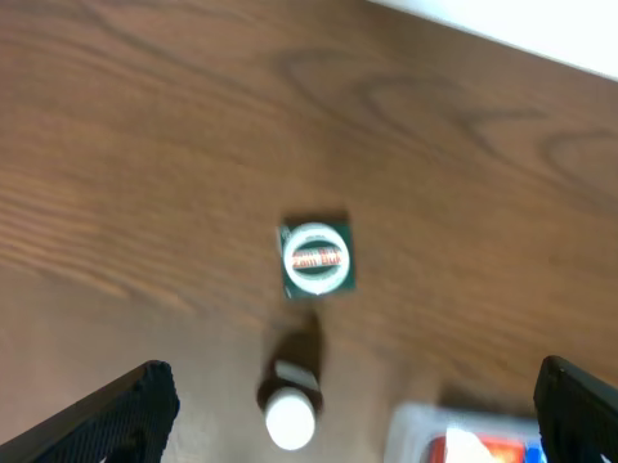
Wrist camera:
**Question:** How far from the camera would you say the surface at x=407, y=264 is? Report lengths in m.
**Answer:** 0.401

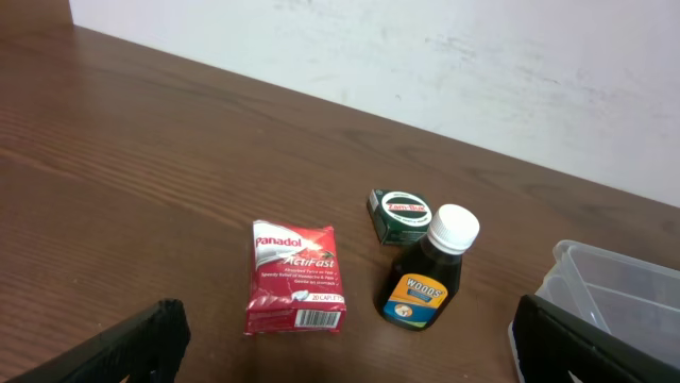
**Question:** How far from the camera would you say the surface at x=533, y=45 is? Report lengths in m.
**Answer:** 0.518

